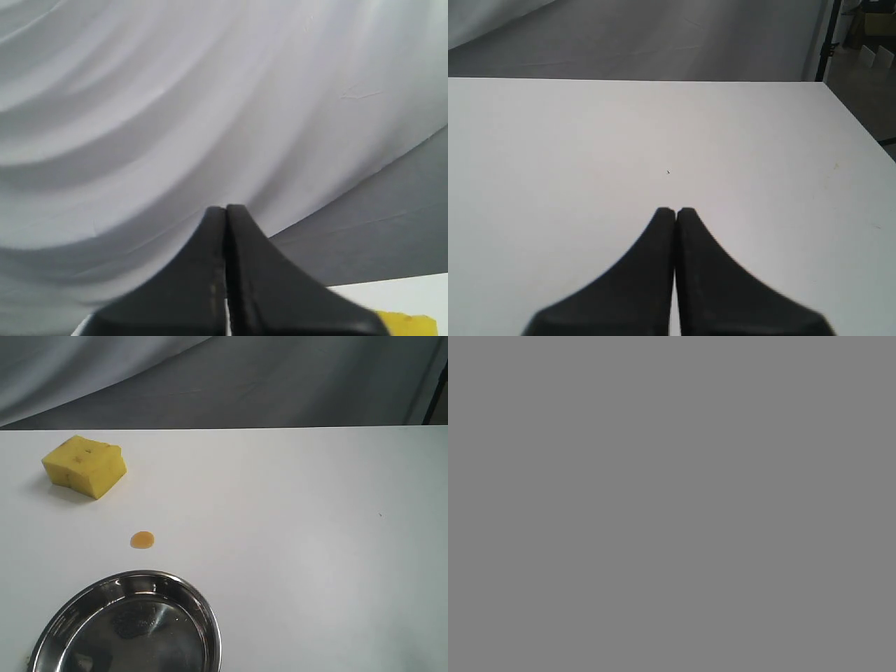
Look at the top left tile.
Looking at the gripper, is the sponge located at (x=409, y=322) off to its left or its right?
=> Right.
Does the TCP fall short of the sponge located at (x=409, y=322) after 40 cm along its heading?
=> Nope.
